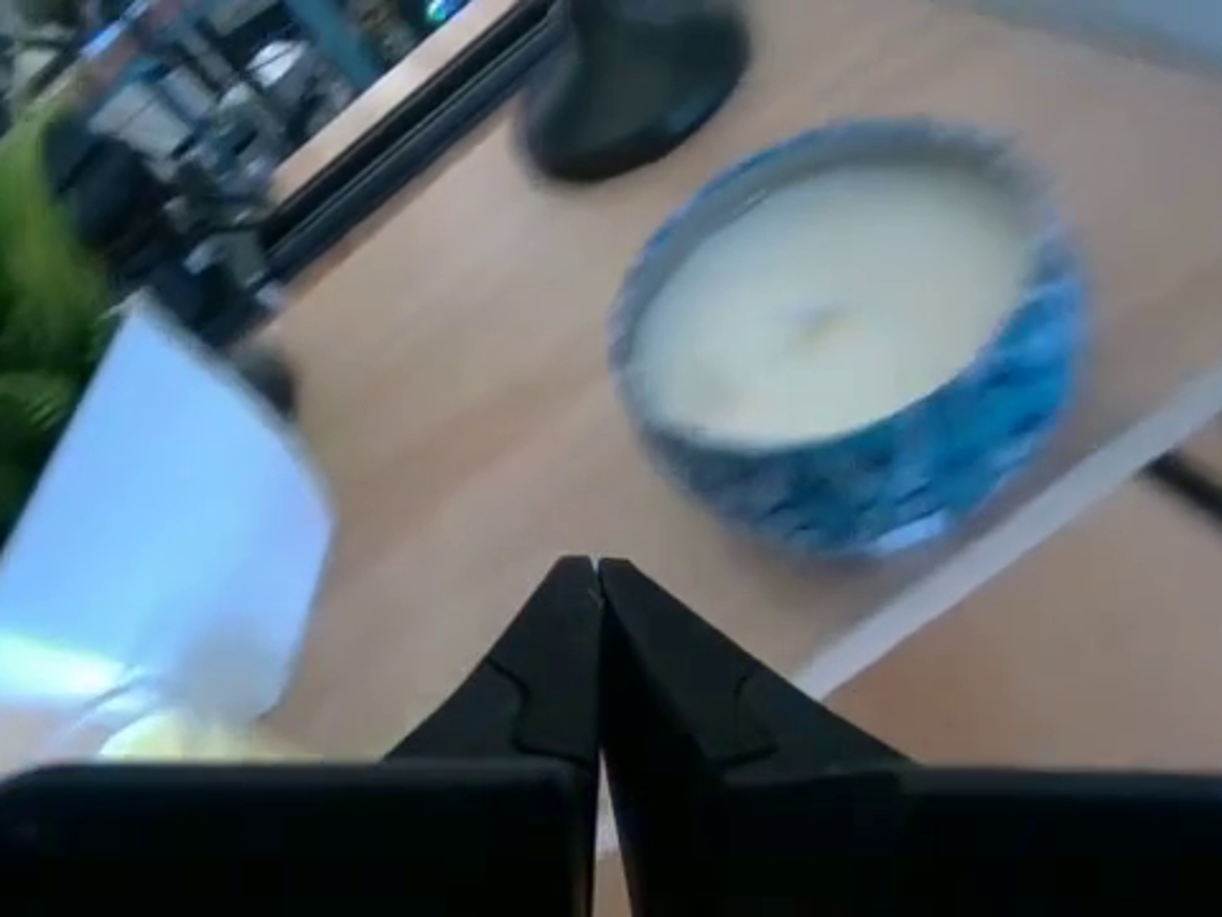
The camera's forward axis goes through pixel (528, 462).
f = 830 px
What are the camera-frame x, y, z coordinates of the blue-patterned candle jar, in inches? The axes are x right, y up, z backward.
(1.7, 0.7, -4.3)

